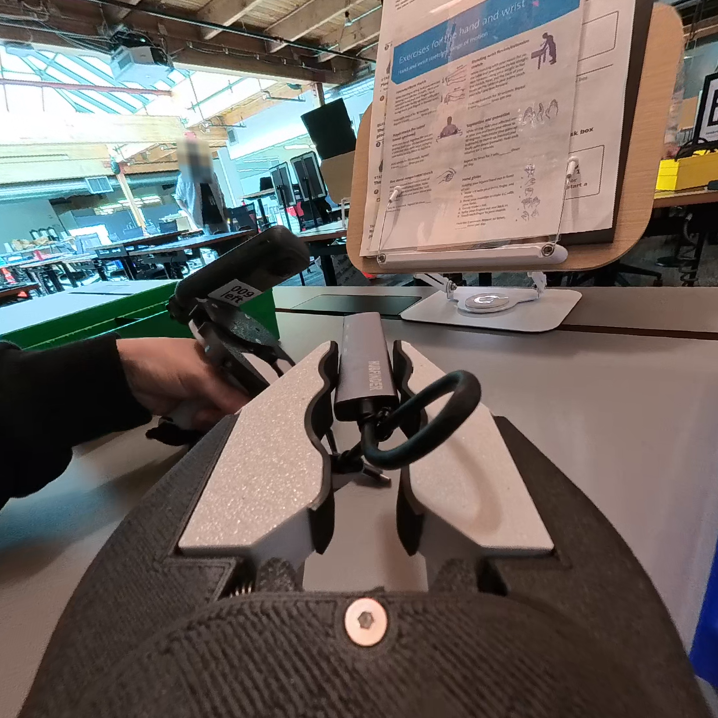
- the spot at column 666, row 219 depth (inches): 51
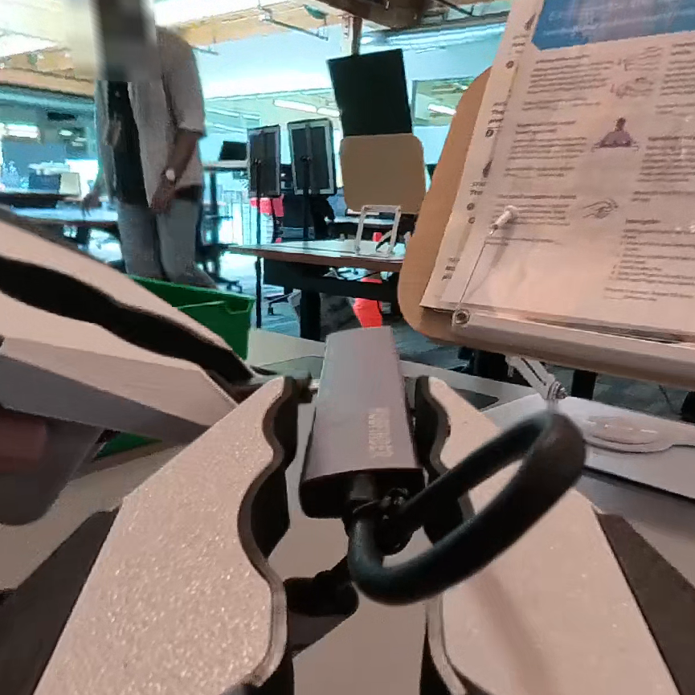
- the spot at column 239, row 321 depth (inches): 21
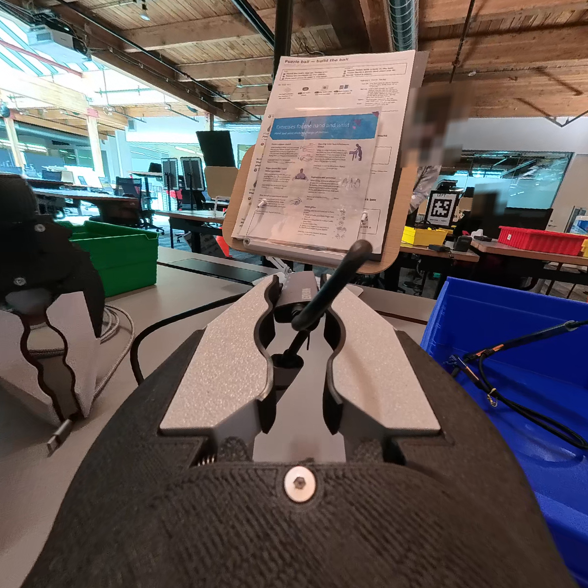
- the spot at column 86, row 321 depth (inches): 9
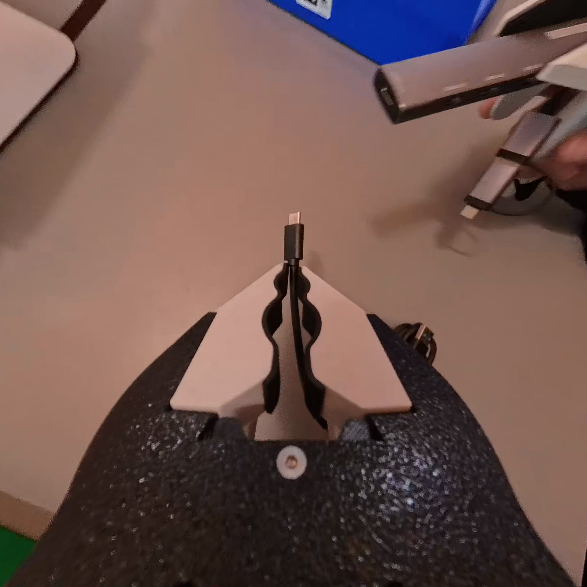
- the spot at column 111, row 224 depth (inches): 8
